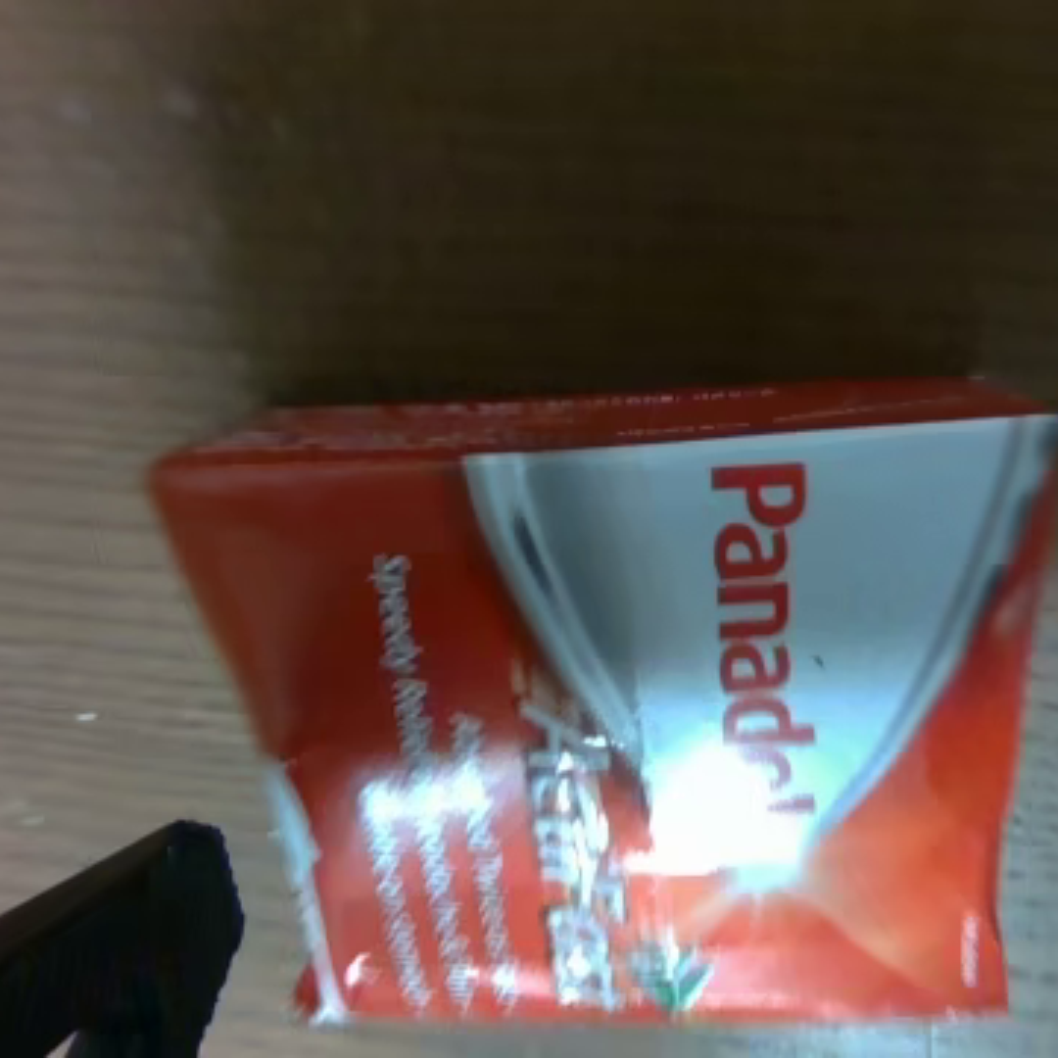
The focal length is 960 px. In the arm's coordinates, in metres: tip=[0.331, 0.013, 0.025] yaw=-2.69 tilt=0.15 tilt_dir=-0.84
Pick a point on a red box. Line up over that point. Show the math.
Red box: at (630, 706)
Spot straight below the gripper: (654, 842)
Offset right in the image ≈ -0.003 m
Offset up in the image ≈ 0.017 m
Image right, in the arm's axes = (cos(yaw), sin(yaw)) = (cos(-2.69), sin(-2.69)) = (-0.900, -0.436)
Image up, in the arm's axes = (-sin(yaw), cos(yaw)) = (0.436, -0.900)
Move = offset right × image right + offset up × image up = -0.003 × (-0.900, -0.436) + 0.017 × (0.436, -0.900) = (0.010, -0.014) m
Goal = tip + move = (0.331, 0.013) + (0.010, -0.014) = (0.341, -0.001) m
Distance to move = √(0.010² + (-0.014)²) = 0.017 m
Lined up to begin with (within 0.02 m)? 0.017 < 0.02, so yes
